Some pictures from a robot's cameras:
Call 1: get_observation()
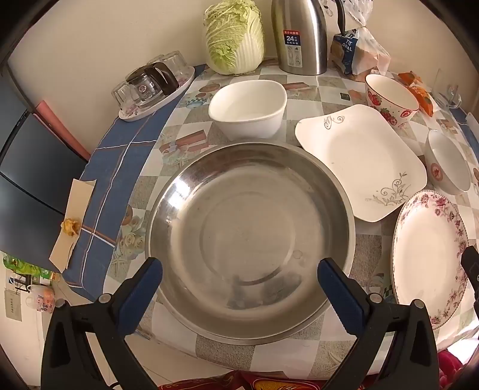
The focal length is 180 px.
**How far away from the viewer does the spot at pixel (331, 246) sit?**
0.176 metres

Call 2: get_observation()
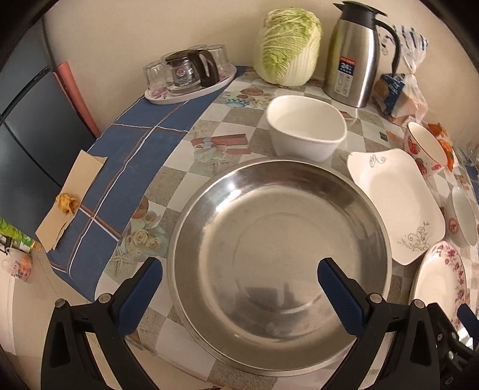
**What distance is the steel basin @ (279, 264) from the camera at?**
0.184 metres

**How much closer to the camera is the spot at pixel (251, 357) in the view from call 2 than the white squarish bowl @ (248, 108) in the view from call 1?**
0.163 metres

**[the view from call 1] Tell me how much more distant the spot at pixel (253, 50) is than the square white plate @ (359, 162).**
0.089 metres

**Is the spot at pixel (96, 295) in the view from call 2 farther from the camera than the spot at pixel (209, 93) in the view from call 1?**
no

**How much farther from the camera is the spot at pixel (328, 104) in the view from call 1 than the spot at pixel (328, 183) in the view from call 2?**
0.065 metres

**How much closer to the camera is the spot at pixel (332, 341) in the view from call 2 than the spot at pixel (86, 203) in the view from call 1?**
0.186 metres

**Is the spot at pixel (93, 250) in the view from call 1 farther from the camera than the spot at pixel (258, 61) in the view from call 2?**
no

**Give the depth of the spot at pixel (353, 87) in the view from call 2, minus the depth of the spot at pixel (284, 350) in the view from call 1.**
0.141 metres

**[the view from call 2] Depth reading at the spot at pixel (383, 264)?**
0.142 metres

